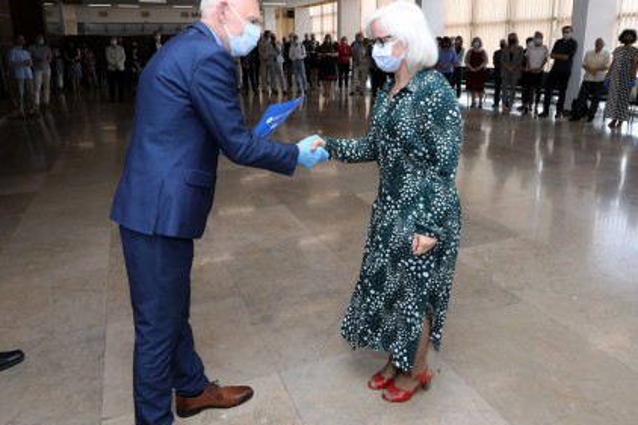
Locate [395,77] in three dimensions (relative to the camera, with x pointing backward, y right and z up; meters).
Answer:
(-1.88, 0.27, 0.49)

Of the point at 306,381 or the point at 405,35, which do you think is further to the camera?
the point at 306,381

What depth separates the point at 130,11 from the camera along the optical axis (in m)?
23.3

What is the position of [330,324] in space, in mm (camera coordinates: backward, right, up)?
(-2564, 51, -556)

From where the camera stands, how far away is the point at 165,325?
1550mm

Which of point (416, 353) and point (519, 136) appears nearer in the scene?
point (416, 353)

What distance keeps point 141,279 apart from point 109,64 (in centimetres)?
1276

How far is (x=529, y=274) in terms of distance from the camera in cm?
315

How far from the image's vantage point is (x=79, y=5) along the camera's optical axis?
21884 millimetres

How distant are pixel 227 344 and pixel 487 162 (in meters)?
4.41

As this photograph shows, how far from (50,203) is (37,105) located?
764 centimetres

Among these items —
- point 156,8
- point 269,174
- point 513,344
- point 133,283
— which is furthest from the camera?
point 156,8

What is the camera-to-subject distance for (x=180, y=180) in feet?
4.67

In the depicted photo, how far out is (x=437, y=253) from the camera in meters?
1.88

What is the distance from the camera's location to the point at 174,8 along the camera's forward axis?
2375 centimetres

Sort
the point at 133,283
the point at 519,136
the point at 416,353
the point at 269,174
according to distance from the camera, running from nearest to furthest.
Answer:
the point at 133,283 < the point at 416,353 < the point at 269,174 < the point at 519,136

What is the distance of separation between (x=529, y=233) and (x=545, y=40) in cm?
1178

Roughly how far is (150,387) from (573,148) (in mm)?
6461

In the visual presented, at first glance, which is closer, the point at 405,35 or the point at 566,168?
the point at 405,35

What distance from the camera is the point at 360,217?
4.13m

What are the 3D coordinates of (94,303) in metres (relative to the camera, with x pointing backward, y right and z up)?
(-2.70, -1.23, -0.50)

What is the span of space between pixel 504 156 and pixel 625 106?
3195mm

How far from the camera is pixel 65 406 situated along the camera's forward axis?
193 cm
